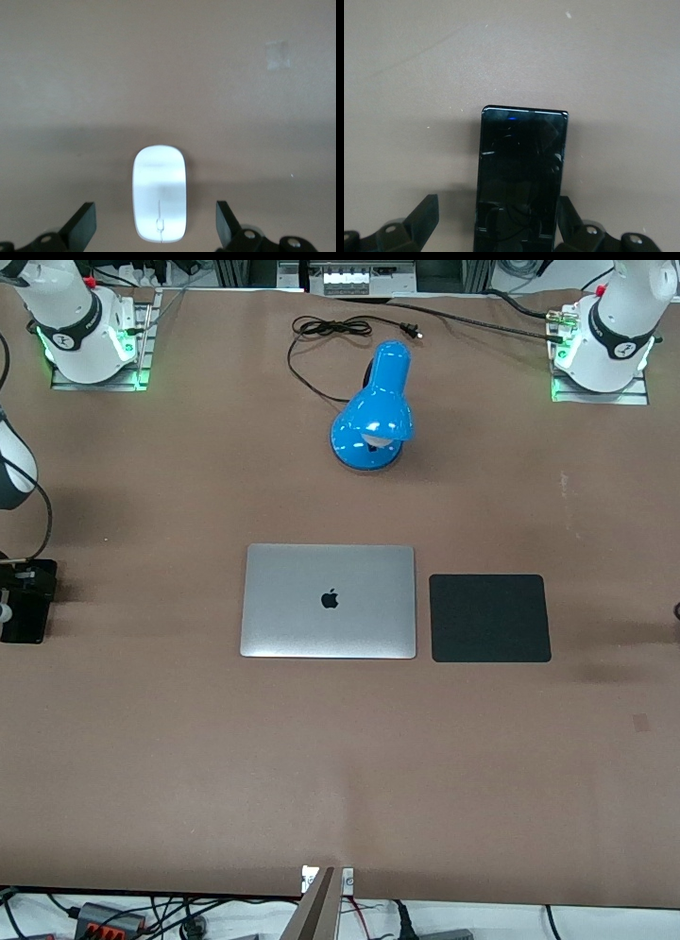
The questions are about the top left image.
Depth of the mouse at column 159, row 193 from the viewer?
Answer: 23.0 cm
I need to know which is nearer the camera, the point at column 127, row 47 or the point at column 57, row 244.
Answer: the point at column 57, row 244
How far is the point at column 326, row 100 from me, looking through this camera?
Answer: 21.9 cm
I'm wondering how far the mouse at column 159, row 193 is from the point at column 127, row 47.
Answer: 16.9 cm
